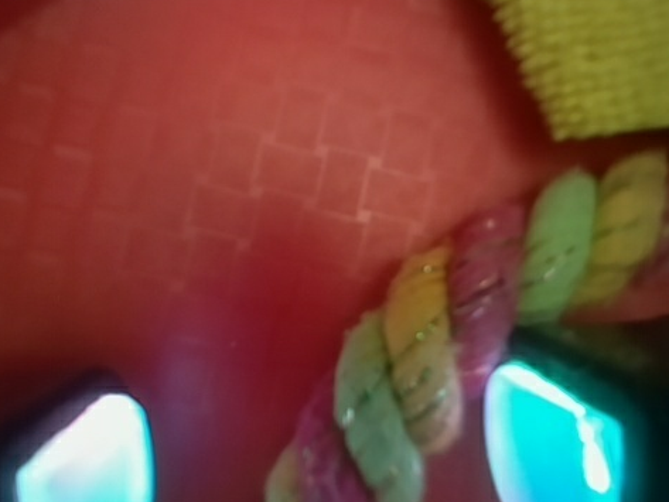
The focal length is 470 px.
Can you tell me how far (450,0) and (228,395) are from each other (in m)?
0.070

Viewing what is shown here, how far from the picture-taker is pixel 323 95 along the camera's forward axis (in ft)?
0.230

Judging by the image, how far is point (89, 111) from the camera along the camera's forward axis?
0.219 feet

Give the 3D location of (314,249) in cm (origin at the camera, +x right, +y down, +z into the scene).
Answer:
(-0.3, 0.0, 7.1)

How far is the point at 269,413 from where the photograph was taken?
0.234ft

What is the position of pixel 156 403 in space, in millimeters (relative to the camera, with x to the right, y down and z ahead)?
(-27, 23, 70)

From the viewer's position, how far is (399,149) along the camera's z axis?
7.1cm

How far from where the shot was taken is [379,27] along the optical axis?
70 millimetres

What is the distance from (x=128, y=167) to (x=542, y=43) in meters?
0.064

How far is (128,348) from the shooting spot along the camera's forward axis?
69 mm

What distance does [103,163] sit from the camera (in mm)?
68

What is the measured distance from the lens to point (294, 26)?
6.9 centimetres

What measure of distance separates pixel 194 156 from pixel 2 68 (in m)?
0.032

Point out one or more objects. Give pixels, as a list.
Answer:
- multicolored rope [436,357]
